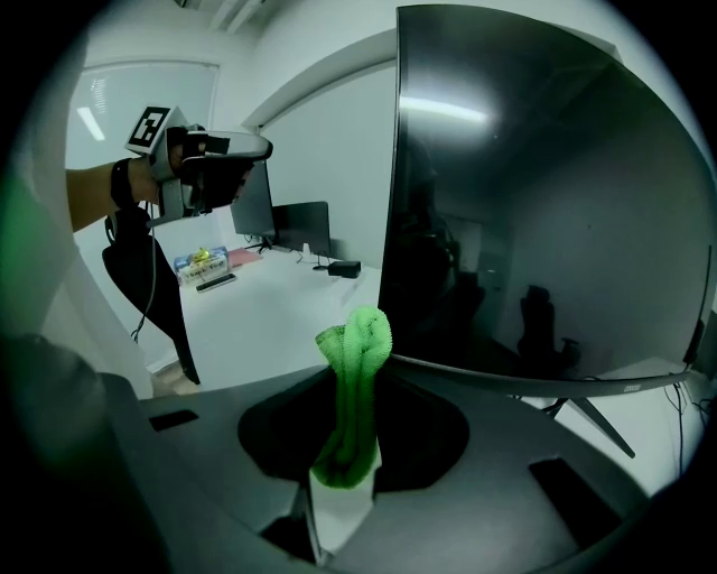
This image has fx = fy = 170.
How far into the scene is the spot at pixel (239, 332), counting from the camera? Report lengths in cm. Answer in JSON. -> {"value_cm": 32.9}
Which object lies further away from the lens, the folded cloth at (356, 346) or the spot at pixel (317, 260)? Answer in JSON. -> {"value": "spot at pixel (317, 260)"}
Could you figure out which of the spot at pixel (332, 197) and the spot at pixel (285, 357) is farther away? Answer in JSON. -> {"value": "spot at pixel (332, 197)"}
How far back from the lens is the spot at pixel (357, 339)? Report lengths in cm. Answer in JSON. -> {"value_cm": 9.5}
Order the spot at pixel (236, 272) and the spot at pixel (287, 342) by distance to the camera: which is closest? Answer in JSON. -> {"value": "spot at pixel (287, 342)"}
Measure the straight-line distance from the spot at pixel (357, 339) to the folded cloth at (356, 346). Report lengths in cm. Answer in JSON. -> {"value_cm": 0.5}
